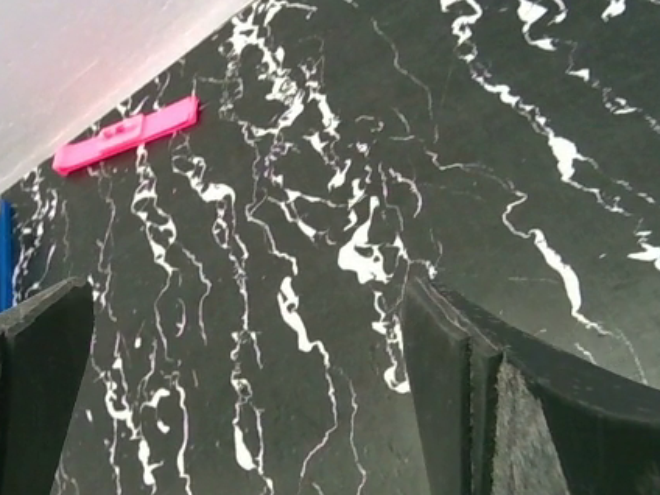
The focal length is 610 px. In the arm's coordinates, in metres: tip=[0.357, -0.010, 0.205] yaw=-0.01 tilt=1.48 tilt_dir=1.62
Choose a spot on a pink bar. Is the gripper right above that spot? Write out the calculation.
Pink bar: pixel (145, 128)
Going straight down, the gripper lands at: (475, 442)
Error right in the image ≈ -0.229 m
Error up in the image ≈ 0.290 m
Image right, in the arm's axes = (cos(yaw), sin(yaw)) = (cos(-0.01), sin(-0.01)) = (1.000, -0.010)
Image up, in the arm's axes = (-sin(yaw), cos(yaw)) = (0.010, 1.000)
Move = error right × image right + error up × image up = -0.229 × (1.000, -0.010) + 0.290 × (0.010, 1.000) = (-0.226, 0.292) m
Target = tip + move = (0.357, -0.010) + (-0.226, 0.292) = (0.131, 0.282) m
Length of the move = √((-0.226)² + 0.292²) = 0.369 m
Lined up (within 0.02 m)? 0.369 ≥ 0.02, so no
